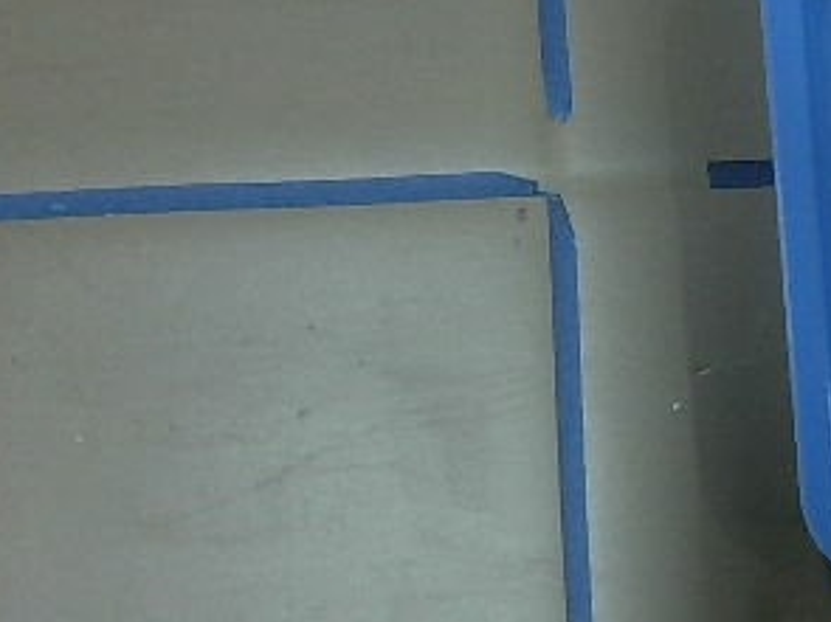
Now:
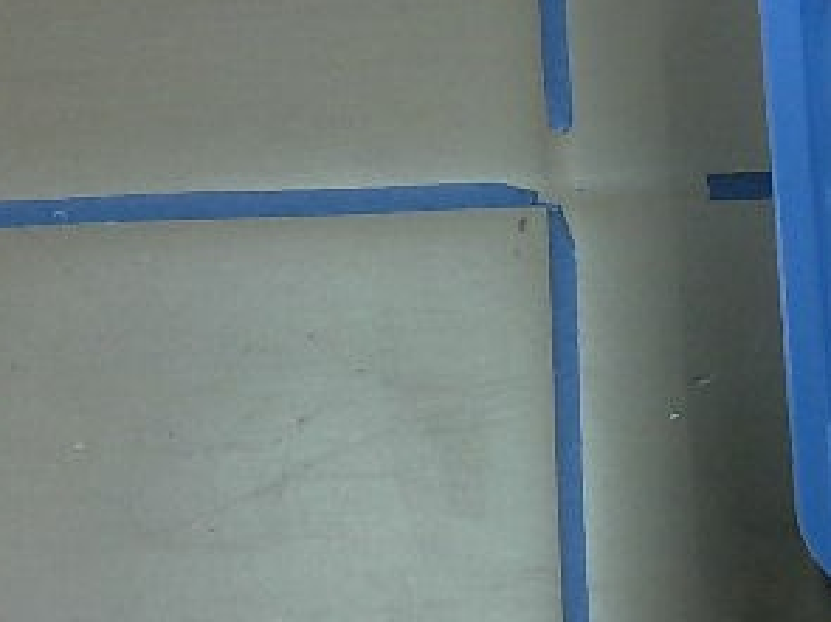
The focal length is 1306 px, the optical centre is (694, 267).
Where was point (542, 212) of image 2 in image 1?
[542, 201]
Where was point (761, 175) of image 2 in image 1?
[763, 163]
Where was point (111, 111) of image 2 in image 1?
[108, 102]
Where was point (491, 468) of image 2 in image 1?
[493, 459]
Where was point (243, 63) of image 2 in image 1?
[240, 53]
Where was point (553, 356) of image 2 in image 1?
[555, 345]
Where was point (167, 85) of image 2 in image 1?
[164, 76]
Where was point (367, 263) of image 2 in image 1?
[367, 253]
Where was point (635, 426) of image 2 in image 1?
[637, 416]
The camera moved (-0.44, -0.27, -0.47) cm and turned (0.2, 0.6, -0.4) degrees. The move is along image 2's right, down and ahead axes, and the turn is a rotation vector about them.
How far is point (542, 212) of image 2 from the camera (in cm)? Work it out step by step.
Same point in image 1: (542, 201)
Lens distortion: small
Corrected for the turn = (542, 201) rotated by (-0.2, -0.6, 0.4) degrees = (529, 204)
Disparity in x = 529 - 542 = -13 px
Pixels from centre = 529 - 694 = -165 px
Depth = (focal length * move right - pixels from centre * move ahead) / disparity = (1306 * (-0.44) - (-165) * (-0.47)) / (-13) = (-574.64 - 77.55) / (-13) = -652.19 / (-13) = 50.2 cm
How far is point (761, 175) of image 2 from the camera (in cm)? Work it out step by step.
Same point in image 1: (763, 163)
Lens distortion: small
Corrected for the turn = (763, 163) rotated by (-0.2, -0.6, 0.4) degrees = (750, 168)
Disparity in x = 750 - 761 = -11 px
Pixels from centre = 750 - 694 = 56 px
Depth = (focal length * move right - pixels from centre * move ahead) / disparity = (1306 * (-0.44) - 56 * (-0.47)) / (-11) = (-574.64 - (-26.32)) / (-11) = -548.32 / (-11) = 49.8 cm
